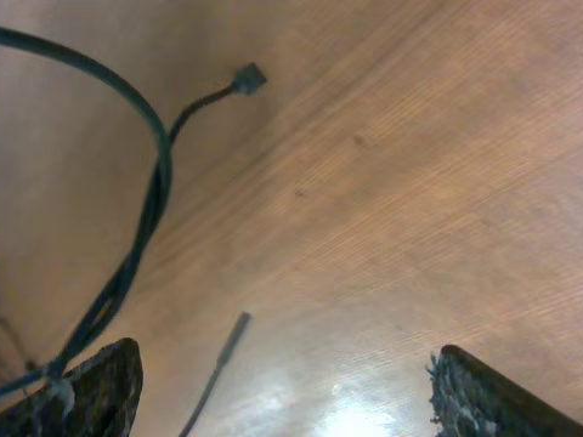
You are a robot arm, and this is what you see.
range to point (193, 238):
14.5 in
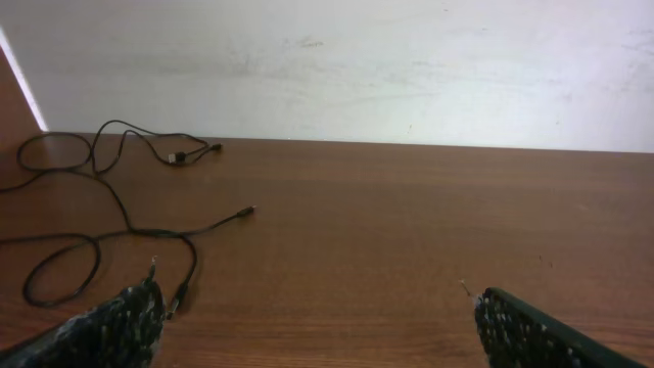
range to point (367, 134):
24.5 in
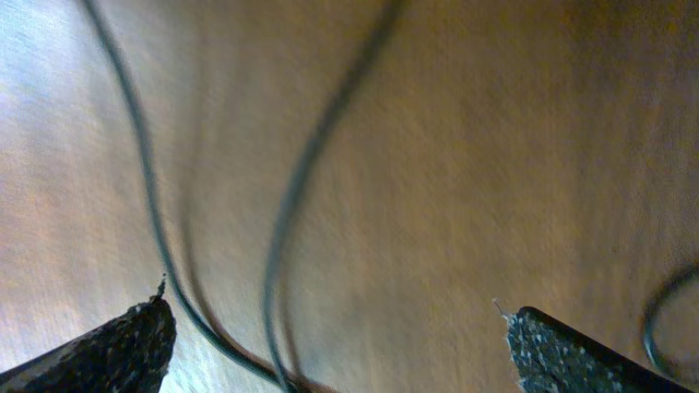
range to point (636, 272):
6.4 in
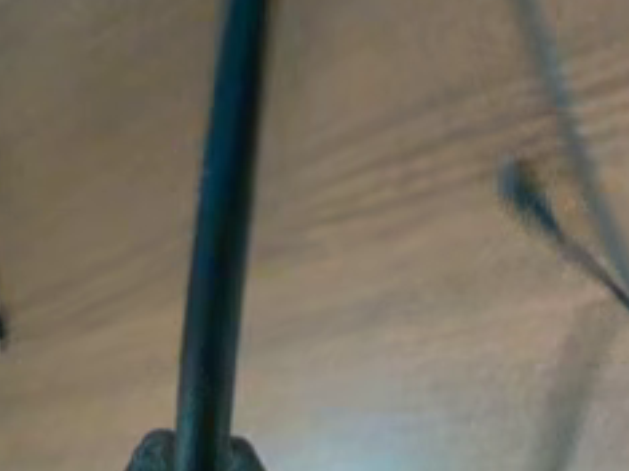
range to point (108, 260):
24.2 in
